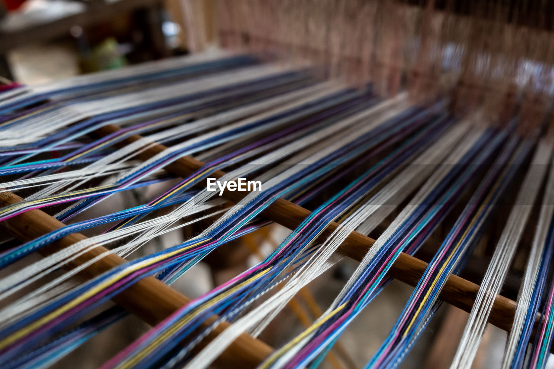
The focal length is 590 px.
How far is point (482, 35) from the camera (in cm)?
102.1
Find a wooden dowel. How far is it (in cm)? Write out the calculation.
Position in the image: (350, 244)
Endpoints: (101, 128), (510, 317)
Span in pixels = sqrt((510 - 101)^2 + (317 - 128)^2) = 451 px
Actual span: about 52.0 cm
Depth = focal length * actual span / span in pixels = 590 * 52.0 / 451 = 68.0 cm
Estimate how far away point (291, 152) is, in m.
0.89
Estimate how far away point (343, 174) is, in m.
0.86
